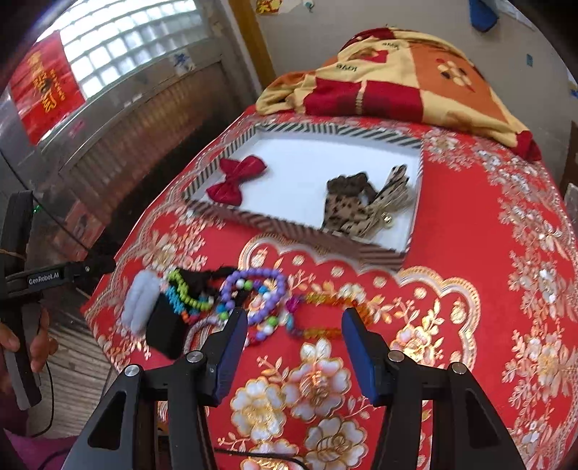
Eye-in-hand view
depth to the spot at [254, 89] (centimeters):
70.2
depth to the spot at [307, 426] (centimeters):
15.2
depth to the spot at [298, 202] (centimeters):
29.3
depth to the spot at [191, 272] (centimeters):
24.6
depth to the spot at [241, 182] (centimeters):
35.2
